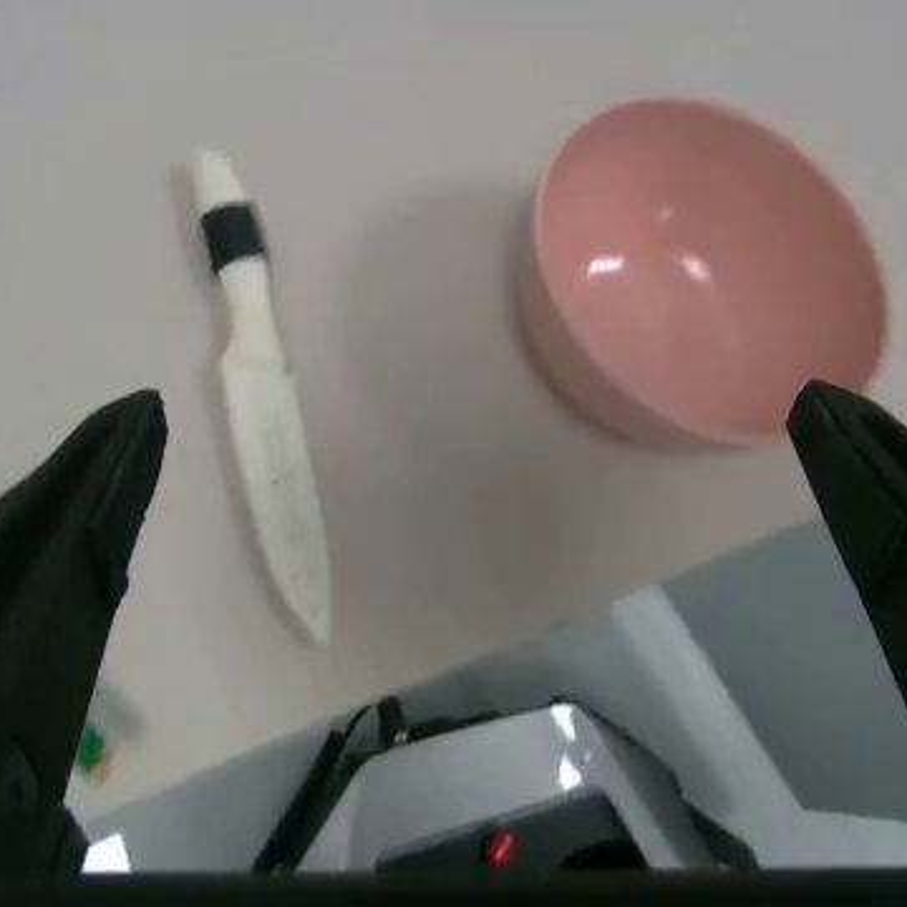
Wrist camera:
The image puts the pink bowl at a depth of three hundred seventy-one millimetres.
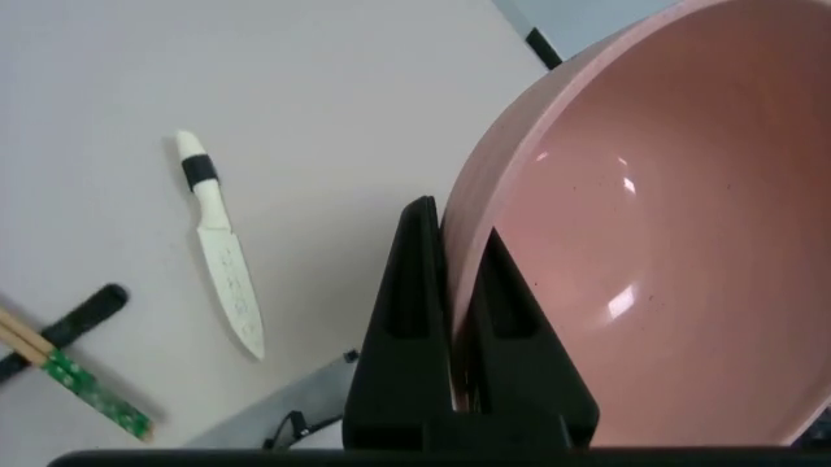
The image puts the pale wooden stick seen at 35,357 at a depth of two hundred forty-three millimetres.
